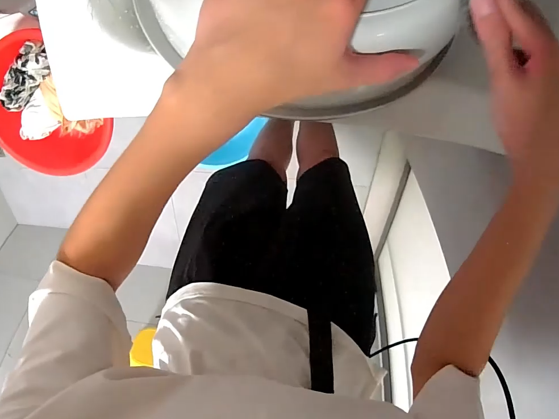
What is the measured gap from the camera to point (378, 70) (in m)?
0.21

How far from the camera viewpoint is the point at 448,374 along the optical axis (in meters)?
0.29

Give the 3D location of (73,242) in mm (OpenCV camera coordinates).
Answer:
(-181, 26, 270)

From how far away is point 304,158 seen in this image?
0.78m

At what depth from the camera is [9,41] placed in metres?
0.48

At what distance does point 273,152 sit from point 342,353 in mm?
492

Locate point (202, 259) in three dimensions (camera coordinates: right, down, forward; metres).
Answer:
(-0.115, 0.074, 0.511)

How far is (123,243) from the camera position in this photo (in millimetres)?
271

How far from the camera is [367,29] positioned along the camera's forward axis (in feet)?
0.65

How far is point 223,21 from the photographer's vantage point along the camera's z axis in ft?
0.58

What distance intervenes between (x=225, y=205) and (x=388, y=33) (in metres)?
0.48

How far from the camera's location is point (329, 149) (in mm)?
810

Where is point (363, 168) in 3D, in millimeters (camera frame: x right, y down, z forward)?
(305, -149, 1241)

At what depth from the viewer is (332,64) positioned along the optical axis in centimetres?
19.3
